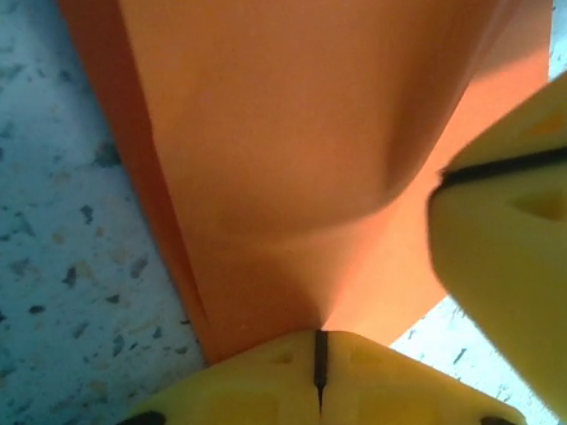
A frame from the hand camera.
From the lens, point 76,274 is about 64 millimeters away.
The depth of point 214,164 is 69 millimeters.
The distance between the lens and point 227,22 is 61 millimeters.
The picture puts point 208,247 at a depth of 73 millimeters.
The depth of point 380,370 is 75 millimeters.
In camera coordinates, point 480,159 has a depth of 60 millimeters.
From the lens, point 177,61 is about 60 millimeters away.
